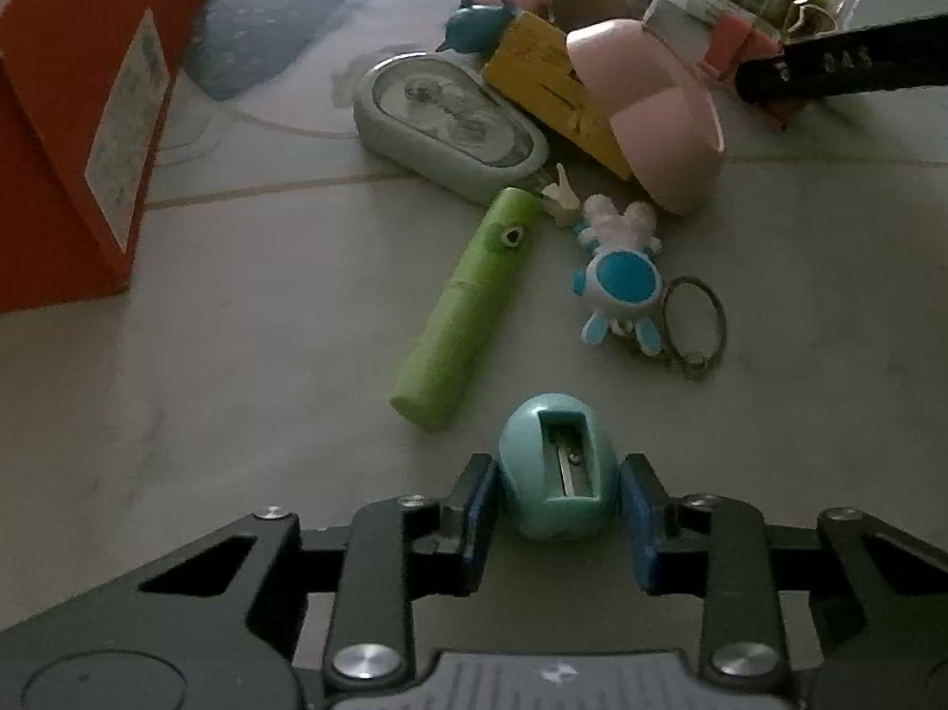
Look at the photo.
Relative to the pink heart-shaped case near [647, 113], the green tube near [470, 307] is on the left in the image.
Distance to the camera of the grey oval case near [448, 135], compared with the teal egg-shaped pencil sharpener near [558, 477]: farther.
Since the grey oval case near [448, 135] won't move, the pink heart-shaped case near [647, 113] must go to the left in the image to meet it.
